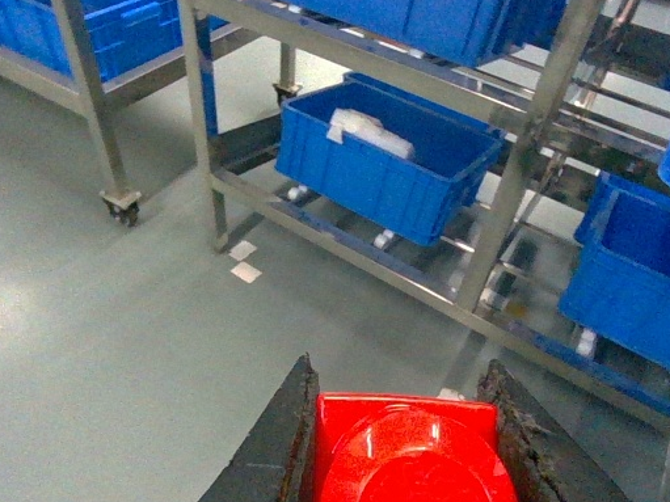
the spot at pixel (411, 49)-the block seen at (413, 472) closer to camera = the block seen at (413, 472)
less depth (the spot at pixel (63, 16) vs the spot at pixel (590, 475)) = the spot at pixel (590, 475)
closest between the spot at pixel (117, 75) and the spot at pixel (390, 278) = the spot at pixel (390, 278)
nearer the camera, the spot at pixel (315, 422) or the spot at pixel (274, 151) = the spot at pixel (315, 422)
distance from the spot at pixel (590, 475) to the block seen at (413, 472) = 0.023 metres
the spot at pixel (315, 422) ↔ the spot at pixel (411, 49) distance = 0.819 metres
